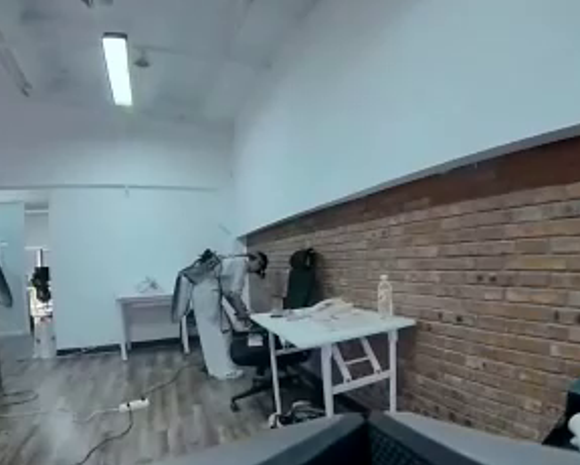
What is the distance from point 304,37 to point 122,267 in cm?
314.4

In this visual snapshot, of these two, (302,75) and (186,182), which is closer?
(302,75)

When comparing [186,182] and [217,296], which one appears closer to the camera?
[217,296]

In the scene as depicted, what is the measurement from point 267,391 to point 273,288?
1.102m

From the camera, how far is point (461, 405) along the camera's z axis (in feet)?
3.463

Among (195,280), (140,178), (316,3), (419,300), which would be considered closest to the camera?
(419,300)

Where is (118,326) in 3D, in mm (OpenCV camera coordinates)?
(-2100, 1077, 3485)

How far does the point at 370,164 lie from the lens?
147.5 cm

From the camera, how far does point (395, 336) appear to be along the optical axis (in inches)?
50.07

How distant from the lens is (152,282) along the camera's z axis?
144.74 inches

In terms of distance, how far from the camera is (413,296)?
136.6cm

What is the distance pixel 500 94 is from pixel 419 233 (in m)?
0.709

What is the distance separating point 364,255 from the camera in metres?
1.726

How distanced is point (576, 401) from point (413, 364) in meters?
1.097

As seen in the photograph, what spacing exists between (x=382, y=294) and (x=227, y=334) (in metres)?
1.680

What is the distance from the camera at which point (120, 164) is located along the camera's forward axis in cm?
370.7

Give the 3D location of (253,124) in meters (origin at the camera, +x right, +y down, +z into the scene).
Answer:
(-0.419, -1.188, 3.365)

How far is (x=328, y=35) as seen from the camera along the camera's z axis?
1.878 m

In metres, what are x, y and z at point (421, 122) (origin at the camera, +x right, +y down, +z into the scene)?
(0.524, -0.468, 1.155)

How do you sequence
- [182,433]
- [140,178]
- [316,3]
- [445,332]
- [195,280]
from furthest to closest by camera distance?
1. [140,178]
2. [195,280]
3. [316,3]
4. [182,433]
5. [445,332]

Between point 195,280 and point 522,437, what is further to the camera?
point 195,280

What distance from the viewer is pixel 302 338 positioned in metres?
1.185

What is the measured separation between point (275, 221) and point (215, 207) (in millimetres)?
1646
